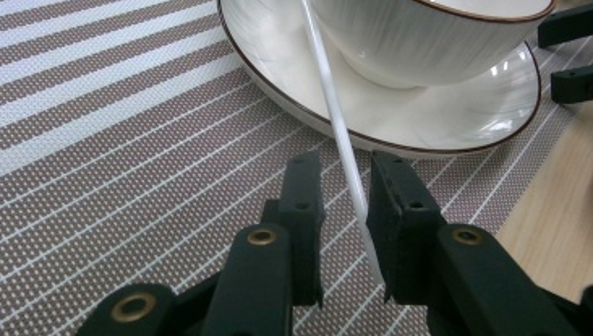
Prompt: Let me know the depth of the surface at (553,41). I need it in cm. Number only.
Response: 26.2

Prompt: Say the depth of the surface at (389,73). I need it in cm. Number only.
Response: 15.8

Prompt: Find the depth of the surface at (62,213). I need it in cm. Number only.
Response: 13.2

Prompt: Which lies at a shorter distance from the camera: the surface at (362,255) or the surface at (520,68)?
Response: surface at (362,255)

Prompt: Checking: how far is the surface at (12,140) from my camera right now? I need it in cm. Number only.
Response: 14.4

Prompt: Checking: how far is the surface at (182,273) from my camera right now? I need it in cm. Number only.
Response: 12.9

